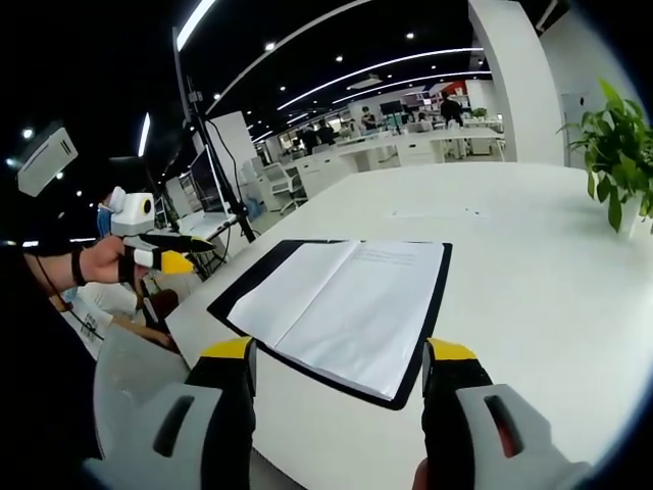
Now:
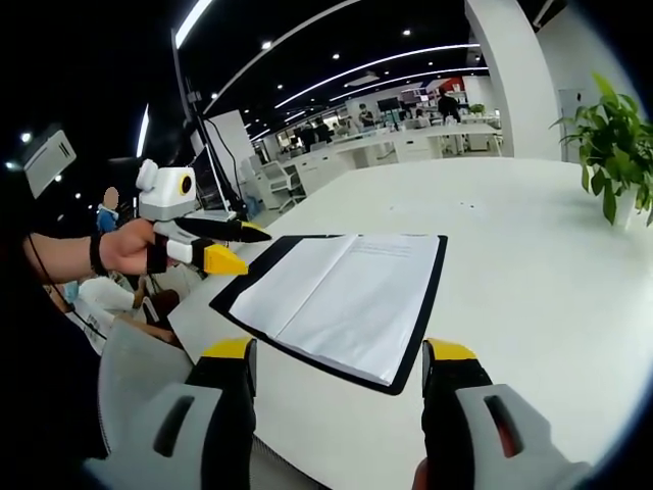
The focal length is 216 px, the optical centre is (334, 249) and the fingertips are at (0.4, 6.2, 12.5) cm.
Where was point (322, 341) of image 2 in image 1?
[322, 353]
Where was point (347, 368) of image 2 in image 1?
[348, 381]
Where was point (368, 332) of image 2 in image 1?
[370, 345]
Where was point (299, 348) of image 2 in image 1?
[298, 359]
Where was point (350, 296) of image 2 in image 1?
[351, 306]
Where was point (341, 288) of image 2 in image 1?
[342, 297]
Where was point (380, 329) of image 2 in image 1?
[382, 342]
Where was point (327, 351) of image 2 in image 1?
[327, 364]
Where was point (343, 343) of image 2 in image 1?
[344, 356]
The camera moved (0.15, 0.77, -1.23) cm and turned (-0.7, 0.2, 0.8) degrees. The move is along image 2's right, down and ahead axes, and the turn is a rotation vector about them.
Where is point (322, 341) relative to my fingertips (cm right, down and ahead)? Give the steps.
Same point in image 1: (322, 353)
Lens distortion: small
Without the rotation = (322, 353) rotated by (0.7, -0.2, -0.8) degrees = (323, 350)
Shift in y = 350 - 341 = 9 px, too small to triangulate
Estimated depth ~ 27.3 cm
Right of the camera ~ -1.6 cm
Down from the camera ~ 12.4 cm
Offset = (right, down, depth) - fingertips = (-1.6, 12.4, 27.3) - (0.4, 6.2, 12.5) = (-2.0, 6.2, 14.8) cm
Is that point where the fingertips would close? no
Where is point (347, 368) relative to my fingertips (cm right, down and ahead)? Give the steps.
Same point in image 1: (348, 381)
Lens distortion: too large to triangulate
Estimated depth ~ 22.6 cm
Right of the camera ~ 1.5 cm
Down from the camera ~ 13.8 cm
Offset = (right, down, depth) - fingertips = (1.5, 13.8, 22.6) - (0.4, 6.2, 12.5) = (1.1, 7.6, 10.1) cm
Is that point where the fingertips would close? no
